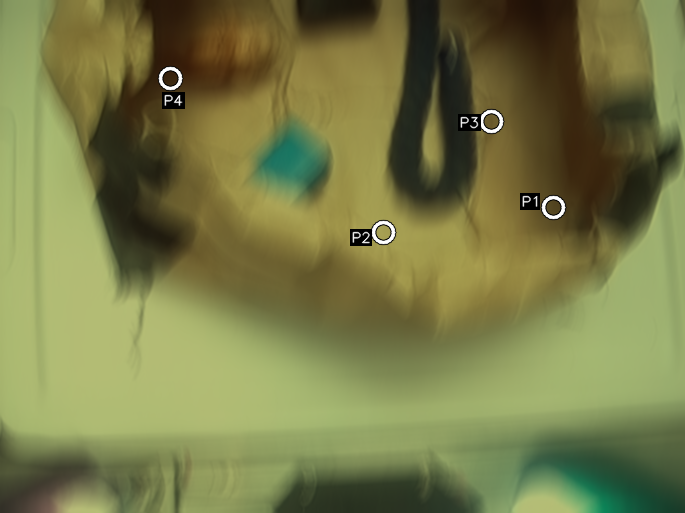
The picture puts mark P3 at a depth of 0.296 m.
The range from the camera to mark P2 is 0.283 m.
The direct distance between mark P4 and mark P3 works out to 0.178 m.
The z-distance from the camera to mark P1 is 0.287 m.
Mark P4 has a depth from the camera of 0.292 m.
